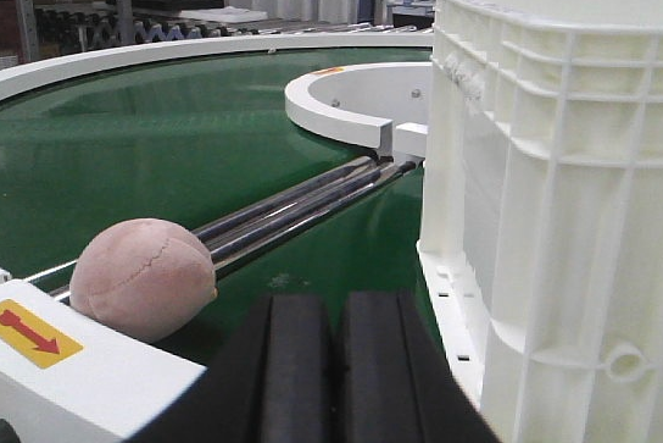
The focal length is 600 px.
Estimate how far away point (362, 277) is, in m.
0.490
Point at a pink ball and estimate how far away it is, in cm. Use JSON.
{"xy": [144, 277], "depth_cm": 36.7}
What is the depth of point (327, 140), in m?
0.820
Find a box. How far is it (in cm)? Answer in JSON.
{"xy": [591, 222], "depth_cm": 23.5}
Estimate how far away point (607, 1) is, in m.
0.451
